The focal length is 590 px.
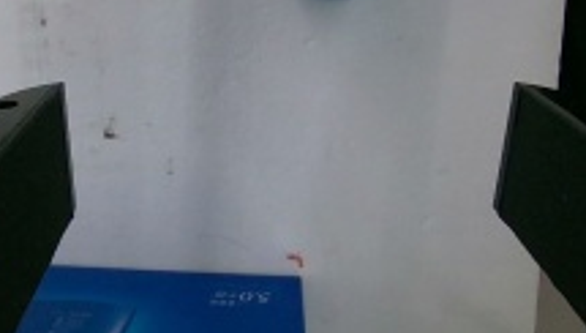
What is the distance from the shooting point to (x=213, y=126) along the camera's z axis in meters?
0.347

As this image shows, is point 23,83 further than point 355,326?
No

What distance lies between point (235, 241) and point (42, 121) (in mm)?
281

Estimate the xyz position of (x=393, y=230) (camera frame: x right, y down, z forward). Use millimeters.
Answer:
(59, 37, 368)

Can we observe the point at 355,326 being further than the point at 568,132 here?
Yes

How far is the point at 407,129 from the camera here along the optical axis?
13.80 inches

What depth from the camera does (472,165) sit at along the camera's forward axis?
0.358 meters

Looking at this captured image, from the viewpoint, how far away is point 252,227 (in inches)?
14.39

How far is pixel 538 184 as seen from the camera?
4.04 inches

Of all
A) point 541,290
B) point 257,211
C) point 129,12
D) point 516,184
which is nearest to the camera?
point 516,184

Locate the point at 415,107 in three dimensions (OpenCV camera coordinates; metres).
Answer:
(0.070, -0.034, 0.347)

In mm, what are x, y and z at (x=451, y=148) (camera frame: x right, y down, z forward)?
(91, -11, 354)

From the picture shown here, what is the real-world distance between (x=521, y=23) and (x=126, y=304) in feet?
0.881

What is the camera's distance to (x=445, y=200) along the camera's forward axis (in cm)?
36.3

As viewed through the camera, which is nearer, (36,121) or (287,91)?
(36,121)

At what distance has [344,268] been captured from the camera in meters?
0.374

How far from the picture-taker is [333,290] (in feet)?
1.241

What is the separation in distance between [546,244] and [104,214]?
30.4 cm

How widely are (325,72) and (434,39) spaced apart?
0.208 ft

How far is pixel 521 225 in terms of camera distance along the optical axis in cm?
11.1

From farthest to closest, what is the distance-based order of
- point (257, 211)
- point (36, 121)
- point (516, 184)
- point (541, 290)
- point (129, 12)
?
point (541, 290), point (257, 211), point (129, 12), point (516, 184), point (36, 121)

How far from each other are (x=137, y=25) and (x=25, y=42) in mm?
68

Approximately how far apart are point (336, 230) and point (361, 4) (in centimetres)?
13.5
